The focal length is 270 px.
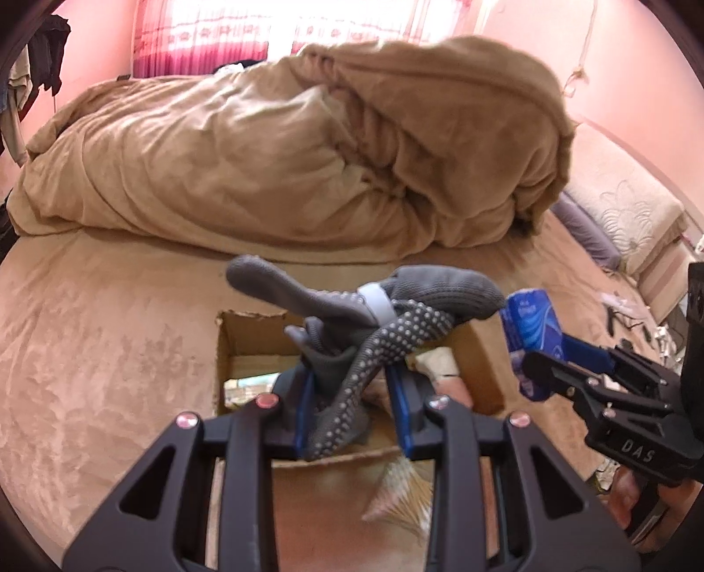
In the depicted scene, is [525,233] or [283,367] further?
[525,233]

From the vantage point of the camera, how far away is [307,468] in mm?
199

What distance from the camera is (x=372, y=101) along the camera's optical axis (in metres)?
0.30

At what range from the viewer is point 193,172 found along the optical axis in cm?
28.5

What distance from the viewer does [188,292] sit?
0.29 metres

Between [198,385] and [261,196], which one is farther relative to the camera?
[261,196]

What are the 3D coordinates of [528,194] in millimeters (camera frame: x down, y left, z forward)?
(-178, -353, 428)

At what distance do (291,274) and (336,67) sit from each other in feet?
1.04

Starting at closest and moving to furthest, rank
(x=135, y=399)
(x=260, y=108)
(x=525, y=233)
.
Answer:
1. (x=135, y=399)
2. (x=260, y=108)
3. (x=525, y=233)

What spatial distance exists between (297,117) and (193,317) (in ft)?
0.88

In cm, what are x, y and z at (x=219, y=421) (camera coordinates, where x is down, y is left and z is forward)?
(4.5, 4.3, 7.3)

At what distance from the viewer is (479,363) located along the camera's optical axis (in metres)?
0.25

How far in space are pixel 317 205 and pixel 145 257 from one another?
26.5cm

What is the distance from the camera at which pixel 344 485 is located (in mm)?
196

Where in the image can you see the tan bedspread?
(96, 360)

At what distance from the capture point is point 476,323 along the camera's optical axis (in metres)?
0.37

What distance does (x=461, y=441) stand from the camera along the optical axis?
0.199 feet

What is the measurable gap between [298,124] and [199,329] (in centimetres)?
26.6
